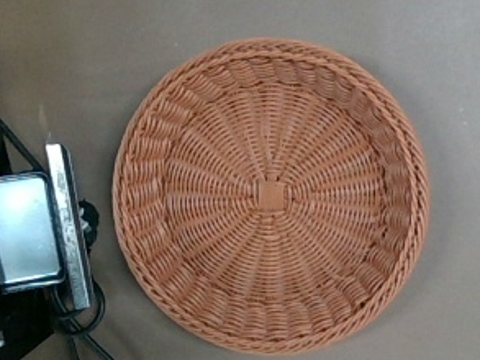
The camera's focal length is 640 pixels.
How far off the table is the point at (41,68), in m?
0.000 meters

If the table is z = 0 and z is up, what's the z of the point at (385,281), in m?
0.052 meters

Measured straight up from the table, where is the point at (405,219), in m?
0.047 meters

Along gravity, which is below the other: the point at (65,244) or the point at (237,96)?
the point at (237,96)

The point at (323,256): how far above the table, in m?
0.015 meters

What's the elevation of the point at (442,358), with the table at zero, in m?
0.000 meters

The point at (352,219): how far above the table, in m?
0.016 meters

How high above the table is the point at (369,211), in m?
0.016 meters

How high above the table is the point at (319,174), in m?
0.017 meters

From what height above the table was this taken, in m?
0.632 meters

